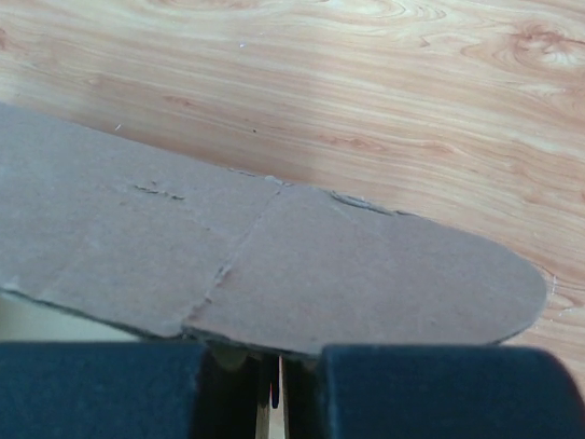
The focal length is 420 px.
(1) Would you say the spot at 514,220 sits under 20 centimeters away from the camera? Return a boolean.
Solution: False
(2) The spot at 345,387 is how far from the camera?
Solution: Approximately 3.3 centimeters.
(3) how far is the spot at 470,216 from the spot at 486,189 in real life
Solution: My estimate is 2.4 centimeters.
(4) Tell me the distance from the viewpoint to the spot at 486,189.
Solution: It's about 32.6 centimeters away.
